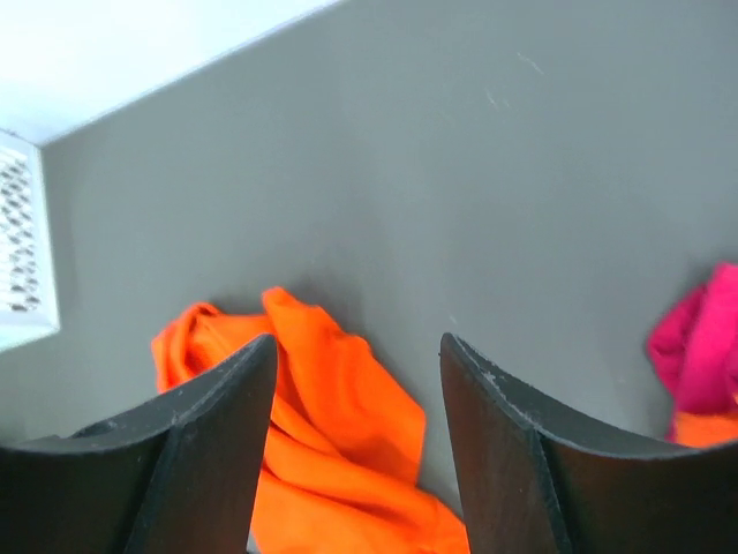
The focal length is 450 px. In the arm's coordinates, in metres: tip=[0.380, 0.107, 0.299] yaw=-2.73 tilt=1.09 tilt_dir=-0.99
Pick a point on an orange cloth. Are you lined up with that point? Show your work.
Orange cloth: pixel (337, 491)
Spot straight below the gripper: (454, 360)
Error right in the picture ≈ -0.096 m
Error up in the picture ≈ -0.111 m
Picture right, in the arm's axes = (cos(yaw), sin(yaw)) = (cos(-2.73), sin(-2.73)) = (-0.916, -0.400)
Picture up, in the arm's axes = (-sin(yaw), cos(yaw)) = (0.400, -0.916)
Move = error right * picture right + error up * picture up = -0.096 * (-0.916, -0.400) + (-0.111) * (0.400, -0.916) = (0.044, 0.140) m
New position = tip + move = (0.380, 0.107) + (0.044, 0.140) = (0.424, 0.247) m
Length of the move = sqrt(0.044^2 + 0.140^2) = 0.147 m
Lined up (within 0.02 m)? 0.147 >= 0.02, so no
